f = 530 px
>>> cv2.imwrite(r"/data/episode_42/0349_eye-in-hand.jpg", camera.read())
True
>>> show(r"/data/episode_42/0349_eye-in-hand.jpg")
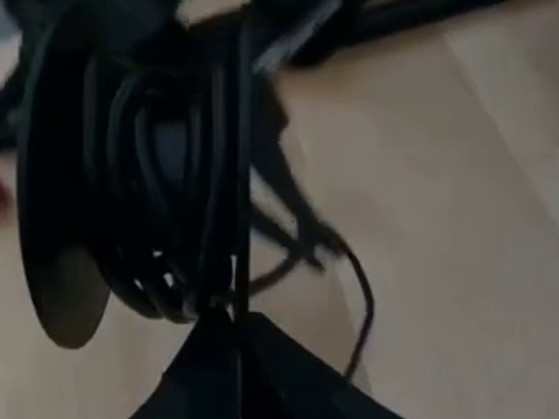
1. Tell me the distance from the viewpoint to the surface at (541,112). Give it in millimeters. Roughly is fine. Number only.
397
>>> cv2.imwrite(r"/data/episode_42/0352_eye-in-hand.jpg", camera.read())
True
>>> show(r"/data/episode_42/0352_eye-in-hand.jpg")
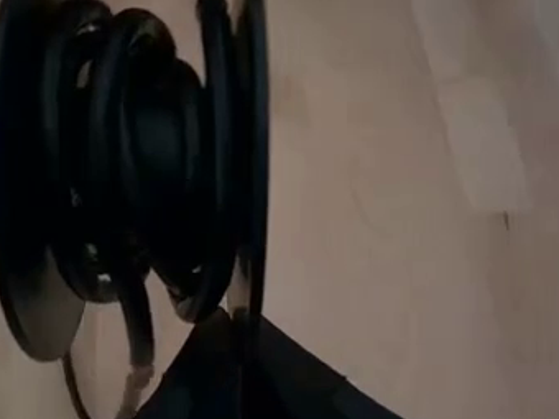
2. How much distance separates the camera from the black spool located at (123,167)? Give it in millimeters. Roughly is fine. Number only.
96
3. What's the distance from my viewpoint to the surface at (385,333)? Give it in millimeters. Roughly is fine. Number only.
293
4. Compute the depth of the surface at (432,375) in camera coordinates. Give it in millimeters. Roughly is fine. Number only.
288
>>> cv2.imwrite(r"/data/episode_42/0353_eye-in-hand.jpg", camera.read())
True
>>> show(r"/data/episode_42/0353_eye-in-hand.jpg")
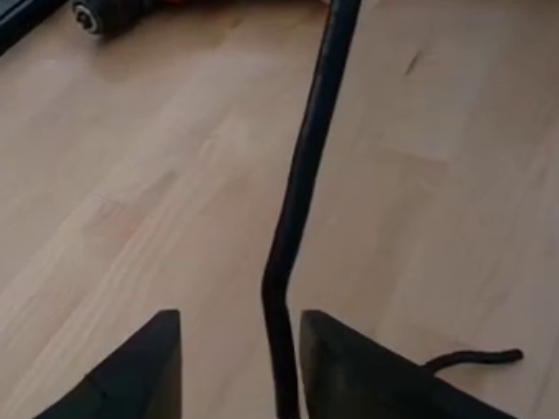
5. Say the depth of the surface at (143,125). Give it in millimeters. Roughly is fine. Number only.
334
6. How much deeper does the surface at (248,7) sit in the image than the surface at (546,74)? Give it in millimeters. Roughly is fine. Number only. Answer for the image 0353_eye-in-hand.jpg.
82
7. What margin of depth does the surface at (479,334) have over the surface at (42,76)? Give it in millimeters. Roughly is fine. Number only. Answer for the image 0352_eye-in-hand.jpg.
208
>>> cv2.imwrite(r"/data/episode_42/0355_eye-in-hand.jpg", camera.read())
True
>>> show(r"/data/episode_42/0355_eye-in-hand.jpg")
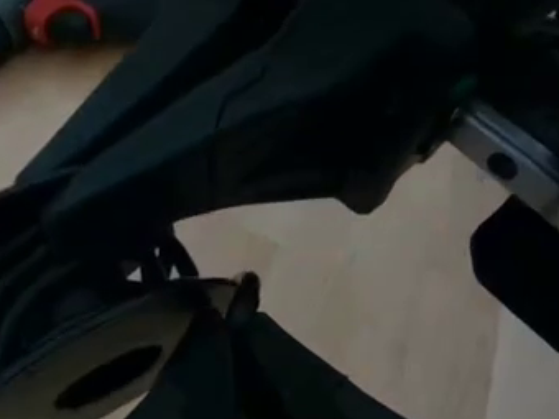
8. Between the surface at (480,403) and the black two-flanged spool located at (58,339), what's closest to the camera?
black two-flanged spool located at (58,339)
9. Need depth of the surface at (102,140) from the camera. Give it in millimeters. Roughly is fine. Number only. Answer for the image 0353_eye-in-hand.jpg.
328
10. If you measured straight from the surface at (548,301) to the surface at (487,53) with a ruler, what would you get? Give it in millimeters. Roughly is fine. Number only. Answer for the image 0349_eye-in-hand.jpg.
207
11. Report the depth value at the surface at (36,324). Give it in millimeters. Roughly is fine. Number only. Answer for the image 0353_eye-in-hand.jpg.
237
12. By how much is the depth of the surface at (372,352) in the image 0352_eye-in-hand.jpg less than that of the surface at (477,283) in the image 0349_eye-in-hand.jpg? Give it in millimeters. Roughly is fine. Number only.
44
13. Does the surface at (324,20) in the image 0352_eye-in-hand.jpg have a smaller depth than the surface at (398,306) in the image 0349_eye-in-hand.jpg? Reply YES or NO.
NO
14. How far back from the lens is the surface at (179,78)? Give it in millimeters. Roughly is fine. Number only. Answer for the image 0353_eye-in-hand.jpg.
368
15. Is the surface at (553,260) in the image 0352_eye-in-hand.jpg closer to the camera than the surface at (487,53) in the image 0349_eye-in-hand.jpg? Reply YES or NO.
YES
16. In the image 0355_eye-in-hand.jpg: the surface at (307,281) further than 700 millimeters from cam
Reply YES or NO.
NO
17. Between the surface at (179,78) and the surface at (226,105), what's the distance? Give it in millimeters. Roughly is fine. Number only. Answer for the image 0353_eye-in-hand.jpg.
49
